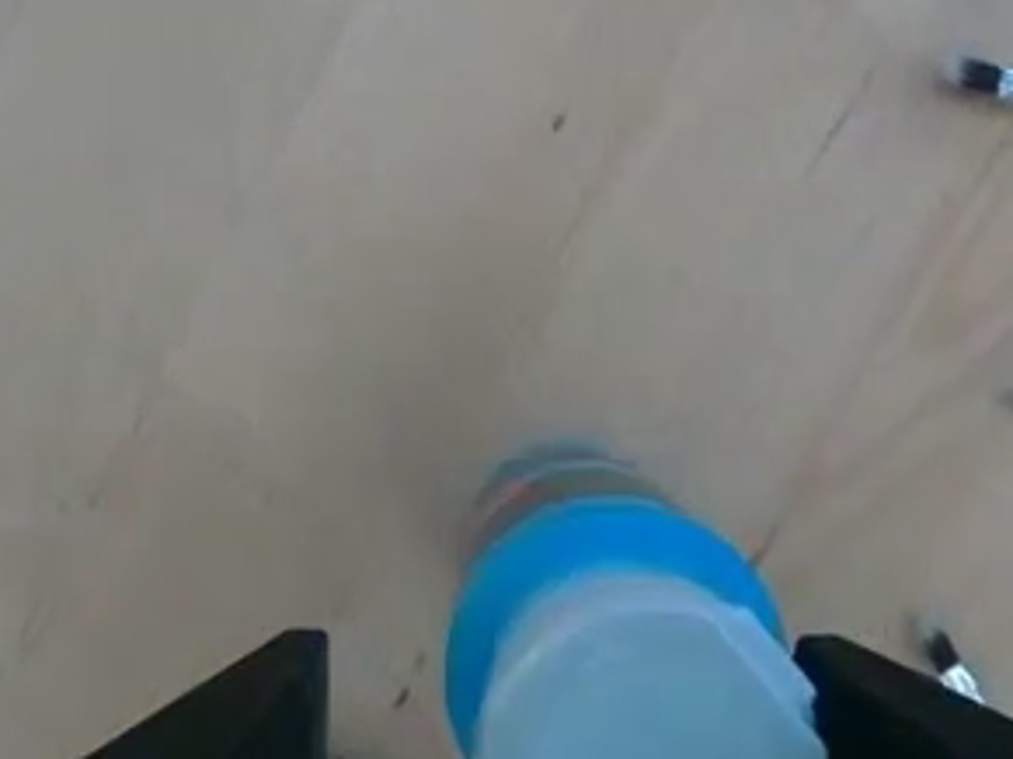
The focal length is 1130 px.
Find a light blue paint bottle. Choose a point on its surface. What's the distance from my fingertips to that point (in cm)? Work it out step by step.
Where the fingertips would meet: at (557, 682), depth ≈ 11.0 cm
Light blue paint bottle: at (624, 732), depth ≈ 8.6 cm
Ahead = object depth − fingertip depth = 8.6 − 11.0 = -2.4 cm
Right of the fingertips ≈ 0.3 cm
Down from the fingertips ≈ 0.0 cm
Distance = √(ahead² + right² + down²) = √((-2.4)² + 0.3² + 0.0²) = 2.4 cm
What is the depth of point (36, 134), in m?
0.178
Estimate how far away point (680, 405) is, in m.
0.181
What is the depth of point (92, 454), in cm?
18.4
